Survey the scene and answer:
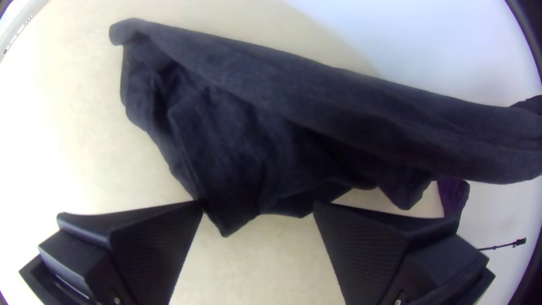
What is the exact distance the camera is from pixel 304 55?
22.2cm

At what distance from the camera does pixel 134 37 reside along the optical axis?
124 mm

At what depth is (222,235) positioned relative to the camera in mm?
133

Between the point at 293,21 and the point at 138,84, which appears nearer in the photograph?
the point at 138,84

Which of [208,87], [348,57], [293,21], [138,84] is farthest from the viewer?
[348,57]

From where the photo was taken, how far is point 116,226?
43 millimetres

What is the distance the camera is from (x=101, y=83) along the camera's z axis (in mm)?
116

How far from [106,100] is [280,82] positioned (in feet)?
0.50

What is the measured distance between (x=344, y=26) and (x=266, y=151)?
1.295ft

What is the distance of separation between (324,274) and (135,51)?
0.28 meters

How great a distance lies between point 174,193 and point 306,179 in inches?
4.12

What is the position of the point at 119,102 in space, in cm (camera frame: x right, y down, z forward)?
(-10.9, -4.2, 12.2)

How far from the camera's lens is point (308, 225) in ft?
0.55

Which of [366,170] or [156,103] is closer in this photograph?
[156,103]

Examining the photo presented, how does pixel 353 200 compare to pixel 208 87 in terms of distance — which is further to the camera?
pixel 353 200

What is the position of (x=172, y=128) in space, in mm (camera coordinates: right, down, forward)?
(-59, -19, 126)

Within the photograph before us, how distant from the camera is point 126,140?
120 mm

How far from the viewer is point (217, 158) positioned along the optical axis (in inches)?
5.29

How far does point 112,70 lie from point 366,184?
28.4 cm

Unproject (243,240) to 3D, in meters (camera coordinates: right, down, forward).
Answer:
(-0.011, 0.065, 0.141)

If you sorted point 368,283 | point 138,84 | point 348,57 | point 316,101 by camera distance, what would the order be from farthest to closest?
point 348,57
point 316,101
point 138,84
point 368,283

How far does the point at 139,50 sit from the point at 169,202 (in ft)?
0.42

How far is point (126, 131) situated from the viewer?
0.398 feet
